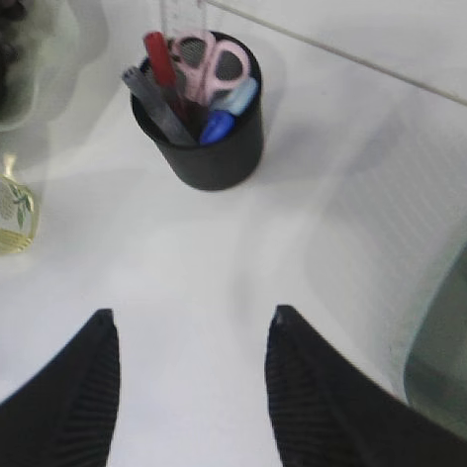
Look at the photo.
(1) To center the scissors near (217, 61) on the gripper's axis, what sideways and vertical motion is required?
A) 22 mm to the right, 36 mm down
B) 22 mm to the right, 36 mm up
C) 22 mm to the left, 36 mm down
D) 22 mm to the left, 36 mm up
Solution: B
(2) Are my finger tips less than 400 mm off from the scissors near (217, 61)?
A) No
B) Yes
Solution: B
